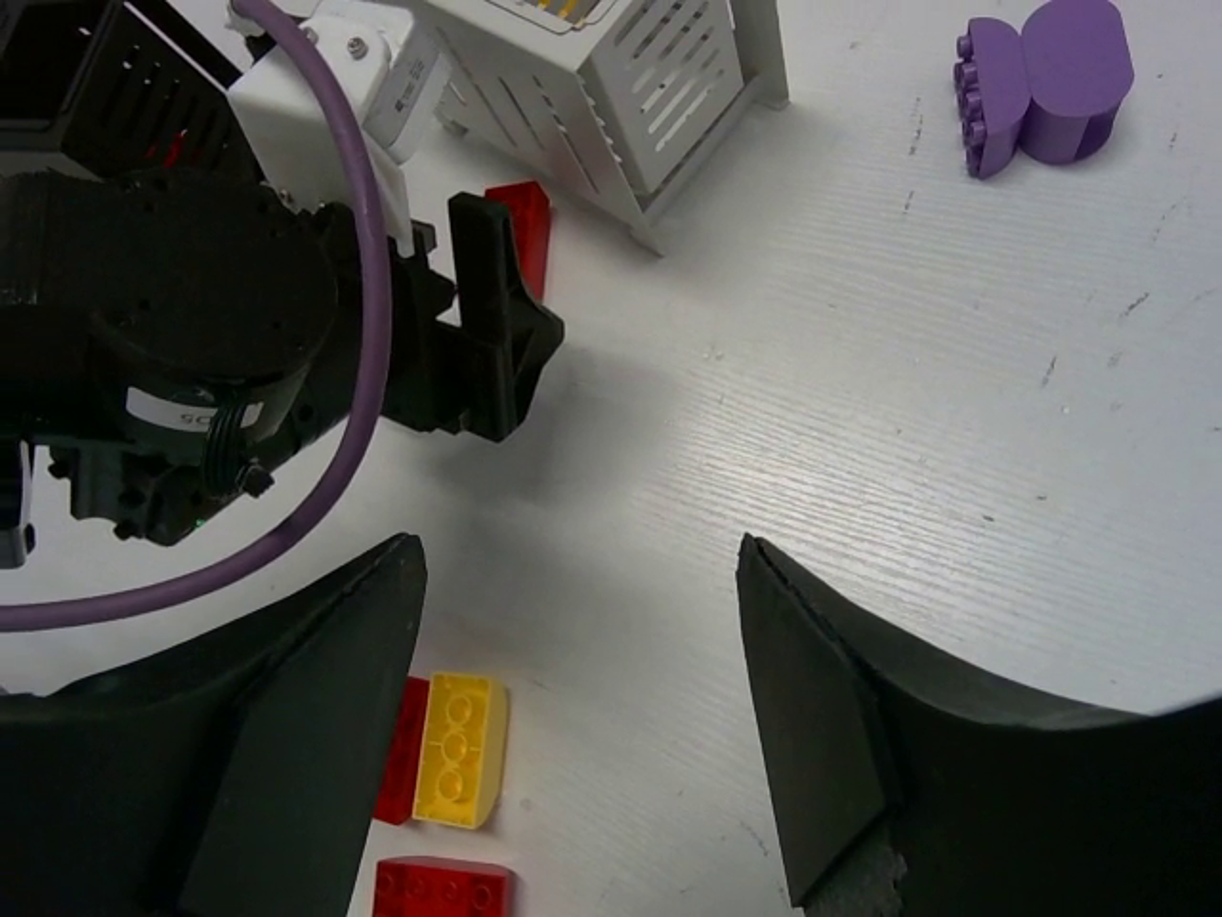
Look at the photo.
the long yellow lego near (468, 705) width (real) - 3.7 centimetres
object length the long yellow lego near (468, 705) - 6.3 centimetres
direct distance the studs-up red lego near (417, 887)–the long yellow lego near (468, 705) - 8.0 centimetres
